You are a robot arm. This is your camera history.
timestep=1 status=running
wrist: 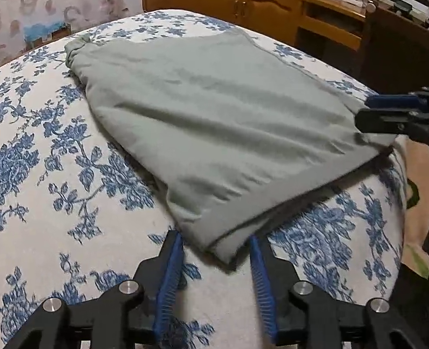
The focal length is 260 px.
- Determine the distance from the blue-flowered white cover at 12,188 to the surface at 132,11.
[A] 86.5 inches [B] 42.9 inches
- A
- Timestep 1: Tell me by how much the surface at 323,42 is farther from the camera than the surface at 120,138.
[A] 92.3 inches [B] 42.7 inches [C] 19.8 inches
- B
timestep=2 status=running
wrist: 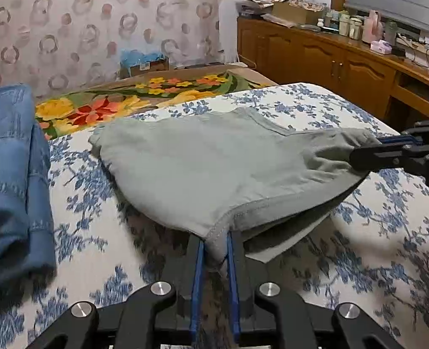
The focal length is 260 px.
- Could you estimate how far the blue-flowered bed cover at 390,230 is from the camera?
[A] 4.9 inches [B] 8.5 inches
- B
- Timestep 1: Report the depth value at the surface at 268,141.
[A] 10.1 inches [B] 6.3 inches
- B
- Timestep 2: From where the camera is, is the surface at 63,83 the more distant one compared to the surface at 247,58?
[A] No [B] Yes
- A
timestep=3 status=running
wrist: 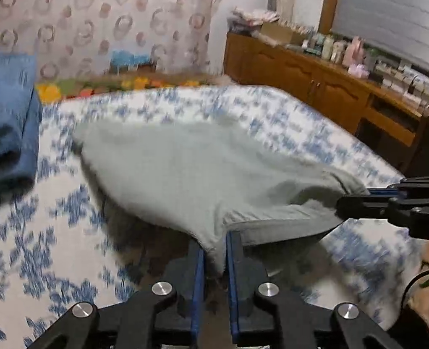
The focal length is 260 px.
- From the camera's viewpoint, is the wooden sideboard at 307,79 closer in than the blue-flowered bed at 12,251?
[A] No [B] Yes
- A
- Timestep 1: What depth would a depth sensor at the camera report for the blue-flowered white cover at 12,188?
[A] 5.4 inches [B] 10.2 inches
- A
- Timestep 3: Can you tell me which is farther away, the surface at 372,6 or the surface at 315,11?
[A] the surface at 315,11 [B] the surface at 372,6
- A
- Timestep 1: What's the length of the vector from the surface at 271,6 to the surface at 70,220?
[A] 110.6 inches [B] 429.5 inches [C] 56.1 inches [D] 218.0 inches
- C
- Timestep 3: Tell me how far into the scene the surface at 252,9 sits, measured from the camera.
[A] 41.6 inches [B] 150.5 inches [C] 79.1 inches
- C
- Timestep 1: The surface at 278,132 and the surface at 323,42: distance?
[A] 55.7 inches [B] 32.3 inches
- A
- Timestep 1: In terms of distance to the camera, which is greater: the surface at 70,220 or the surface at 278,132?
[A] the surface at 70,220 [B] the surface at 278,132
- B
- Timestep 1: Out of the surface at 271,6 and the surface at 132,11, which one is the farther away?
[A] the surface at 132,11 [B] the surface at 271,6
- A
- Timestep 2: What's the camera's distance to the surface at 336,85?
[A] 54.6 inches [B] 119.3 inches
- A
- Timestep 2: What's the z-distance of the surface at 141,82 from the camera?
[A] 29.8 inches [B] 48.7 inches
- B
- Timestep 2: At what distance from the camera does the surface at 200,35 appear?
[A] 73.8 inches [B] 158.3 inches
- A
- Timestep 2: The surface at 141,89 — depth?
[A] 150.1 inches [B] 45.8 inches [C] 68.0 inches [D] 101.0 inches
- B
